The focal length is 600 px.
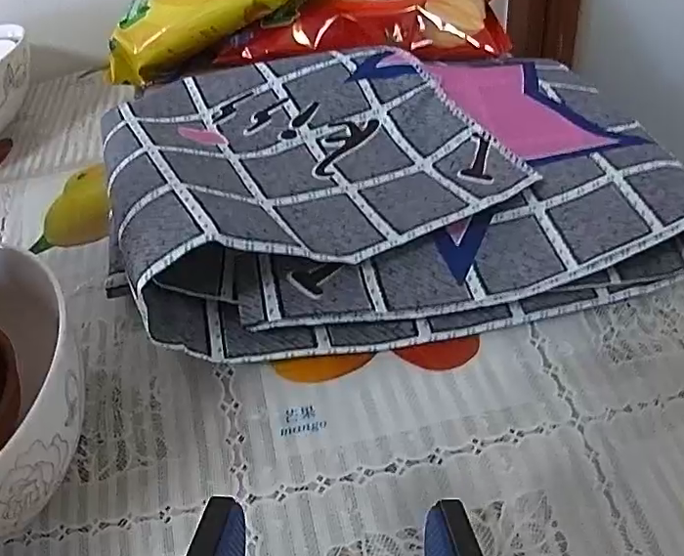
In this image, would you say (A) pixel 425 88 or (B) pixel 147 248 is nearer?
(B) pixel 147 248

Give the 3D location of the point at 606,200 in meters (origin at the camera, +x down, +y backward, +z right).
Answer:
(-0.036, -0.239, 0.112)

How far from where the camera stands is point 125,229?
21.4 centimetres

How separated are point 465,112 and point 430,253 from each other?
0.09 metres

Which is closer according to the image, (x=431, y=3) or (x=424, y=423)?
(x=424, y=423)

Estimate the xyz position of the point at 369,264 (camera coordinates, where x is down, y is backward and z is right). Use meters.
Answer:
(-0.005, -0.240, 0.011)

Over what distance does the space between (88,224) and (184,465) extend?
164 millimetres

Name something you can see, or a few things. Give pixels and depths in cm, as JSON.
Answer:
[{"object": "folded grey checked cloth", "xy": [402, 207], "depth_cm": 25.3}, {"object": "white bowl", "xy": [28, 469], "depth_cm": 14.9}]

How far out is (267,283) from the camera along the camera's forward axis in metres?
0.23

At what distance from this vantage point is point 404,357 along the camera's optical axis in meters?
0.23

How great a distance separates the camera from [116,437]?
21.1 cm

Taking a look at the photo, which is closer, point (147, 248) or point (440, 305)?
point (147, 248)

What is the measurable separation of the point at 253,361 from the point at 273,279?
0.110 feet

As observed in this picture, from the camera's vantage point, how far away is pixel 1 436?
170mm

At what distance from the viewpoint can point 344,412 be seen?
0.702 ft

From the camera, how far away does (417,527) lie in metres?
0.18

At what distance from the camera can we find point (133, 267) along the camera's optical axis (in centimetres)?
19.5

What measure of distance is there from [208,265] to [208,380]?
45 mm
